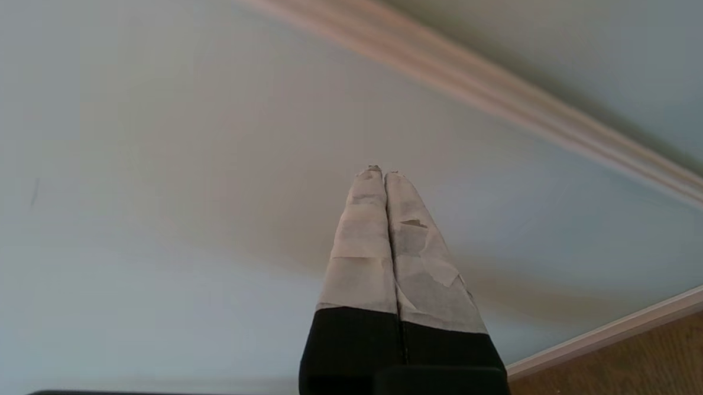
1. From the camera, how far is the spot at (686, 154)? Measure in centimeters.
35.6
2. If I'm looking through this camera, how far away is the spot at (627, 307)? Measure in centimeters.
60.7
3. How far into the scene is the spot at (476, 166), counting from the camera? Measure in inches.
12.6
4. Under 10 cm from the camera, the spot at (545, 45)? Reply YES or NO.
NO
